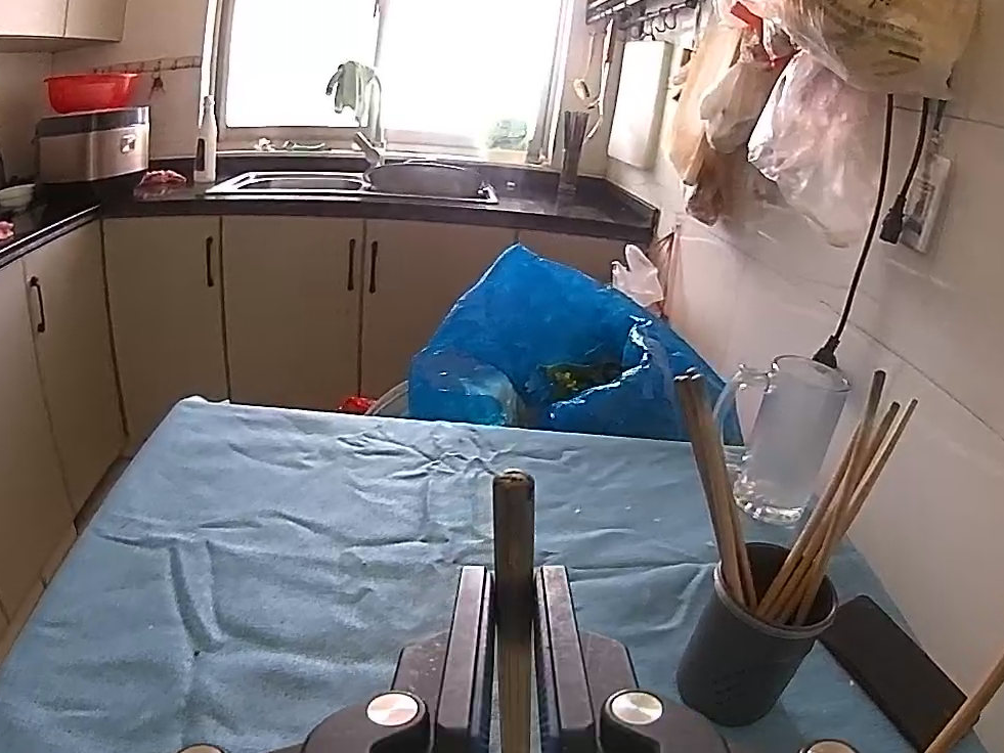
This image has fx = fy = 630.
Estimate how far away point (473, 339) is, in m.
0.867
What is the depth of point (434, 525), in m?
0.521
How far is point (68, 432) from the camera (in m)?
1.283
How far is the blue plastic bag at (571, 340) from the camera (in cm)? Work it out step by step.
True size ≈ 37.7 cm
Endpoints: (438, 329), (694, 351)
Size in the image = √((694 - 438)² + (351 - 329)²) = 257 px
Distance from the camera = focal length × true size / size in the image = 630 × 37.7 / 257 = 92.4 cm
